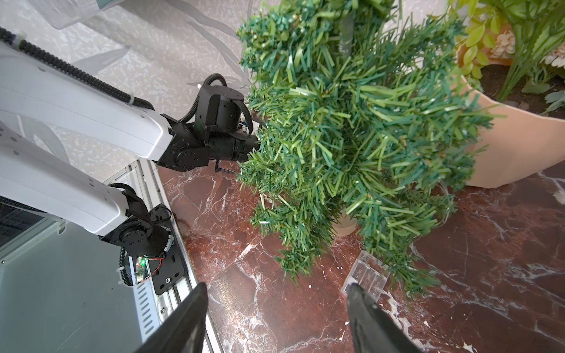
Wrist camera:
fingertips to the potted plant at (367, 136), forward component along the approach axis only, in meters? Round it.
0.08
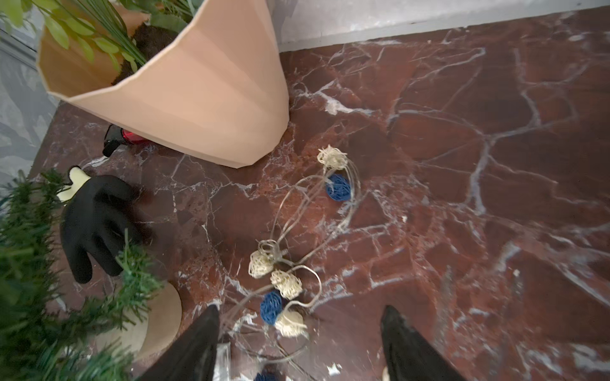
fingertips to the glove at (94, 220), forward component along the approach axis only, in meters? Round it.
0.22
